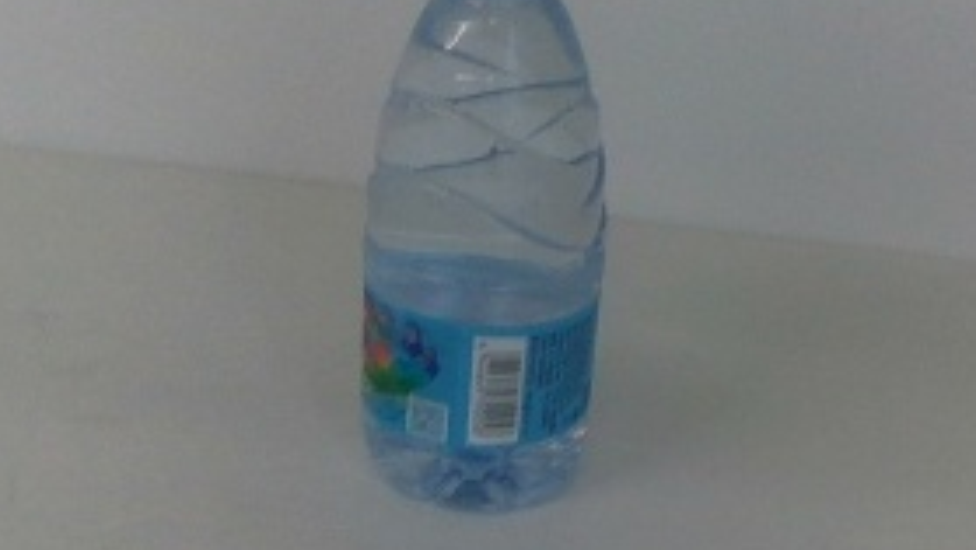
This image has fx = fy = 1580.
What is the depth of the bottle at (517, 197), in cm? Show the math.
Real size: about 6.4 cm
Edges: (369, 197), (603, 197)
Size in the image = 603 - 369 = 234 px
Depth = focal length * real size / size in the image = 1580 * 6.4 / 234 = 43.2 cm
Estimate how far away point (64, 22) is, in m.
0.613
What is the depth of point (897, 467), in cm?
50.8
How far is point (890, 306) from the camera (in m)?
0.627
